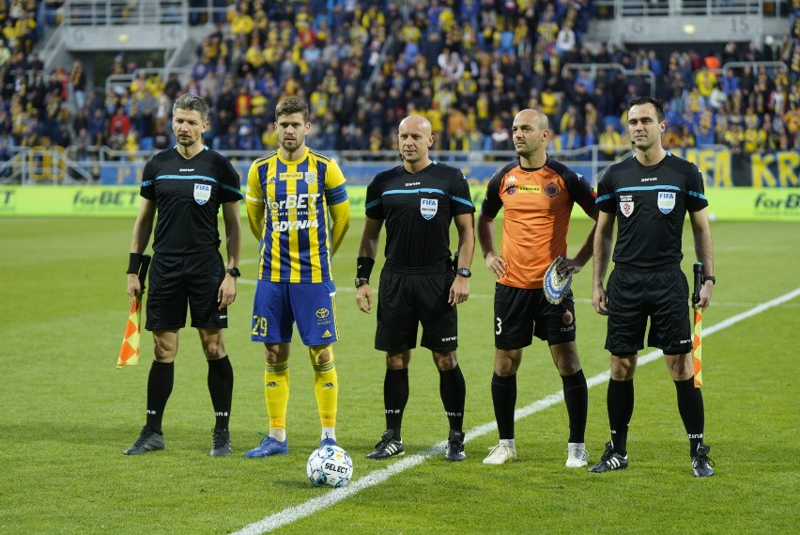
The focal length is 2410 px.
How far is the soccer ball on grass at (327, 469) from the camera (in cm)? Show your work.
Opposite edges: (306, 466), (353, 466)
Physical size: about 24.8 cm
Size in the image = 353 - 306 = 47 px
Distance from the camera = focal length * physical size / size in the image = 2410 * 24.8 / 47 = 1271.7 cm
